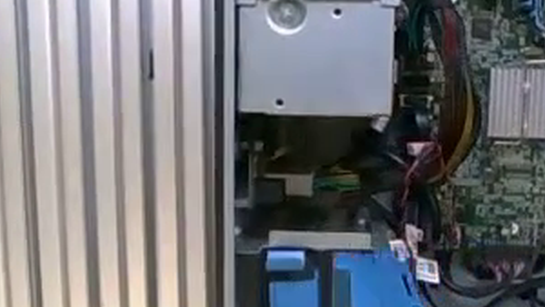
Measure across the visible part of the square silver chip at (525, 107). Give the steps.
Physical size ≈ 4.5 cm
Endpoints: (525, 64), (525, 138)
Size in pixels = 138 - 64 = 74 px
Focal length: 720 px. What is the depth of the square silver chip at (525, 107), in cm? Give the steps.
Distance from the camera = focal length × physical size / size in pixels = 720 × 4.5 / 74 = 43.8 cm
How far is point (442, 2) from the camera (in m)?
0.37
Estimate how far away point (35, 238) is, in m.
0.49
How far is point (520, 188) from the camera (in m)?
0.45
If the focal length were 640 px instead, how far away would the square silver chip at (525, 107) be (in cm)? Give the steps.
Distance from the camera = focal length × physical size / size in pixels = 640 × 4.5 / 74 = 38.9 cm
